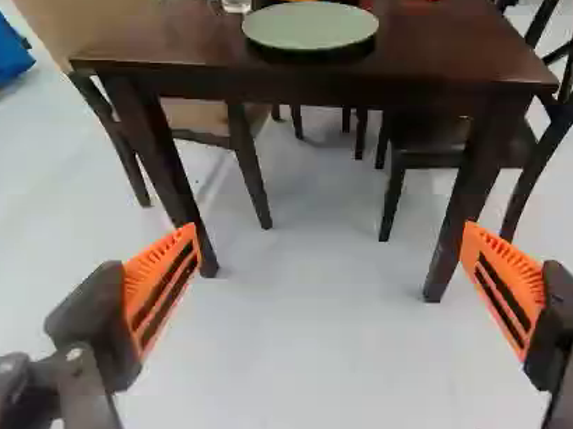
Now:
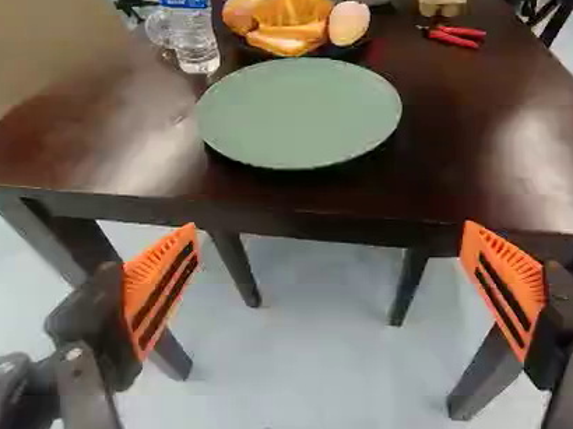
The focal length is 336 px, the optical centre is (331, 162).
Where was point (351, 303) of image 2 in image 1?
[347, 225]
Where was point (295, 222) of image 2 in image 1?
[310, 82]
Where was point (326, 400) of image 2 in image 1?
[327, 289]
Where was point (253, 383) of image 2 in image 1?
[268, 278]
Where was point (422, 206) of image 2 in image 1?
[388, 70]
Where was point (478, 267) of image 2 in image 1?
on the gripper
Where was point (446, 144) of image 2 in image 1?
[407, 46]
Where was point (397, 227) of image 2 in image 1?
[372, 81]
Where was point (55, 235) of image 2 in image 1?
[144, 113]
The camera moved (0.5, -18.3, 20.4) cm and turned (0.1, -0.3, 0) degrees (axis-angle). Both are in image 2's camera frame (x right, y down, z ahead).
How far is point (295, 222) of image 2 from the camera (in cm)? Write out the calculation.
Same point in image 1: (310, 82)
Lens distortion: small
With the camera's turn undone = (310, 82) rotated by (-0.1, 0.3, 0) degrees = (312, 83)
Disparity in y = 83 - 222 = -139 px
Pixels from centre = 83 - 162 = -79 px
Depth = (focal length × move down - pixels from centre × move ahead) / disparity = (336 × (-18.3) - (-79) × 20.4) / (-139) = (-6148.8 - (-1611.6)) / (-139) = -4537.2 / (-139) = 32.6 cm
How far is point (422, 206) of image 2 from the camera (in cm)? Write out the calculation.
Same point in image 1: (388, 70)
Lens distortion: small
With the camera's turn undone = (388, 70) rotated by (-0.1, 0.3, 0) degrees = (390, 71)
Disparity in y = 71 - 206 = -135 px
Pixels from centre = 71 - 162 = -91 px
Depth = (focal length × move down - pixels from centre × move ahead) / disparity = (336 × (-18.3) - (-91) × 20.4) / (-135) = (-6148.8 - (-1856.4)) / (-135) = -4292.4 / (-135) = 31.8 cm
